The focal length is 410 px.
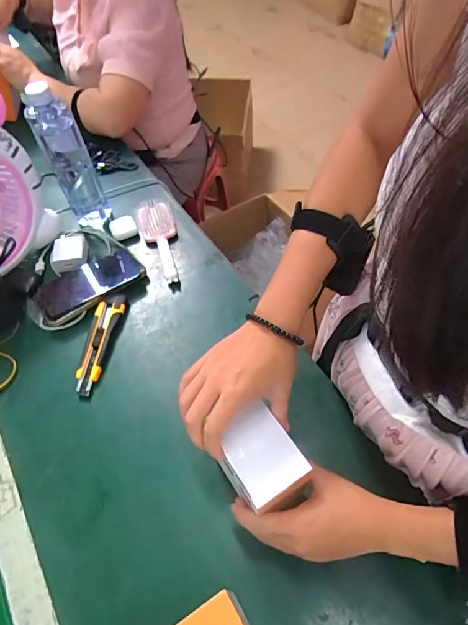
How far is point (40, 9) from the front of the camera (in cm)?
103.2

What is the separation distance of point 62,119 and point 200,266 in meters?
0.29

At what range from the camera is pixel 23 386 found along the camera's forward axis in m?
0.55

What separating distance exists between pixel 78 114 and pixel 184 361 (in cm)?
57.3

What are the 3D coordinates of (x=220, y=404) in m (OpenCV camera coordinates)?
(-0.012, 0.081, 0.364)

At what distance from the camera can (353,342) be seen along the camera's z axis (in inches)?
16.19

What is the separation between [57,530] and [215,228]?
965 millimetres

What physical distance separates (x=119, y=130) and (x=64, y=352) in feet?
1.78

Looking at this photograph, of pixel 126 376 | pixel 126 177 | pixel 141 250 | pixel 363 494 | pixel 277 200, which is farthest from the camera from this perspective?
pixel 277 200

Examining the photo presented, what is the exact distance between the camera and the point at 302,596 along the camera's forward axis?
0.41 metres

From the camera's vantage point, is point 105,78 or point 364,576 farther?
point 105,78

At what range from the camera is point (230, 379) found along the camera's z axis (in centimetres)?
36.6

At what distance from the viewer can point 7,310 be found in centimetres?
59.0

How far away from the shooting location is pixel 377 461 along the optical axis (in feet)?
1.54

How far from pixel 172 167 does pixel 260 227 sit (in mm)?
353

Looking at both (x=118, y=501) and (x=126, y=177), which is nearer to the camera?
(x=118, y=501)

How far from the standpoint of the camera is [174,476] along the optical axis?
1.625ft

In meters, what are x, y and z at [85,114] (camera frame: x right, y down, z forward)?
(-0.298, -0.399, 0.826)

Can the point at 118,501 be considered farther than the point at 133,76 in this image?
No

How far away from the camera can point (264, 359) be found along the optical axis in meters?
0.37

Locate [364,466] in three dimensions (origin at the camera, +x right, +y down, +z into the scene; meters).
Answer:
(0.148, 0.175, 0.466)

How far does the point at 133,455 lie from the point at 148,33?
2.623ft

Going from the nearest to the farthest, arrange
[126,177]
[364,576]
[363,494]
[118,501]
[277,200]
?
[363,494] → [364,576] → [118,501] → [126,177] → [277,200]
